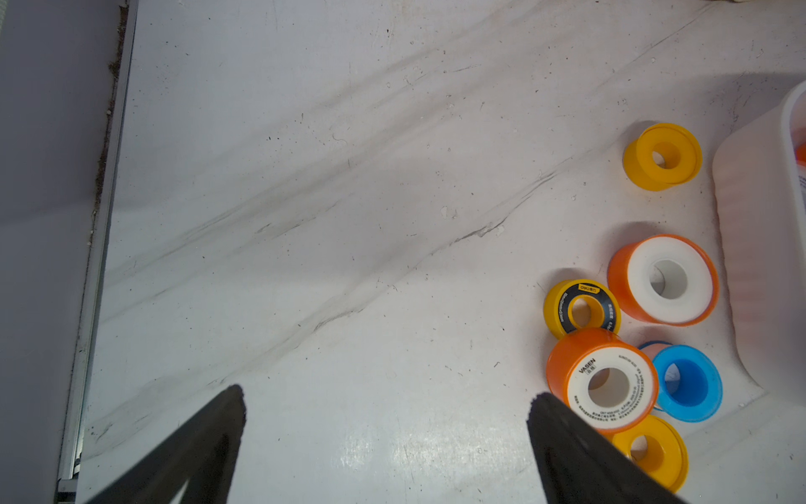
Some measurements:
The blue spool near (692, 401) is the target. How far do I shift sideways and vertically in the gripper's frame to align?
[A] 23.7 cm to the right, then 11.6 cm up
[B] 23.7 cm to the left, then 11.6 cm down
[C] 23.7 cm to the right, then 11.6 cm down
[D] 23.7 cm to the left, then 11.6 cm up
[C]
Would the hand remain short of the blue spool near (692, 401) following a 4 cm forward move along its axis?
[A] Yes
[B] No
[A]
